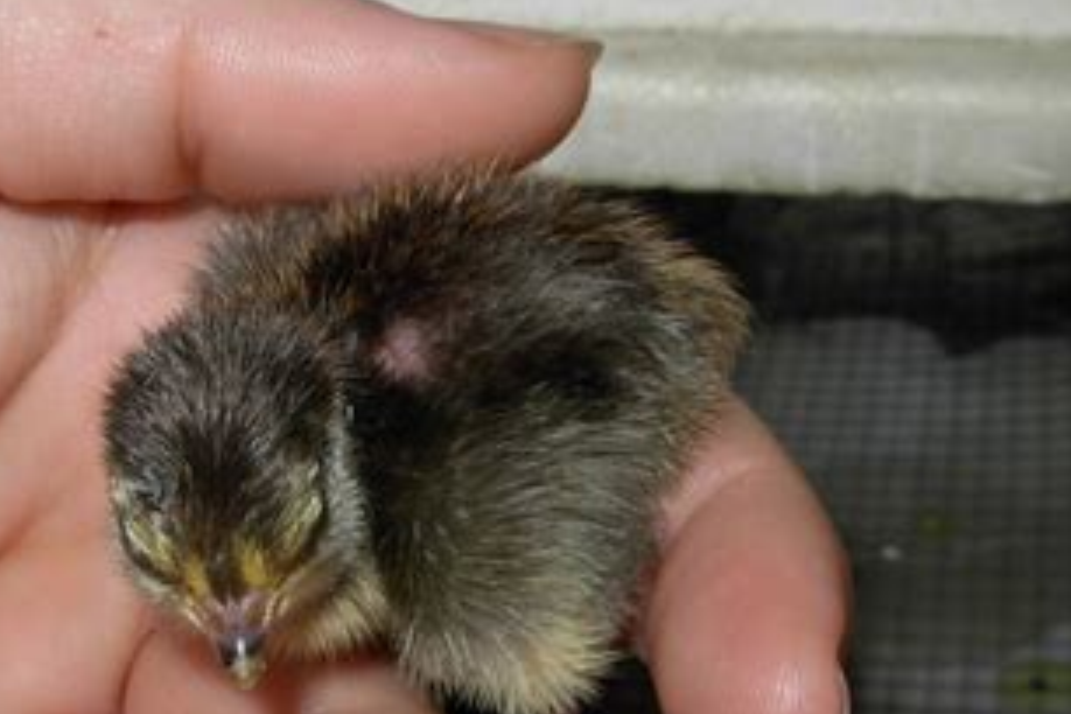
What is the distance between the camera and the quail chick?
0.221 metres.
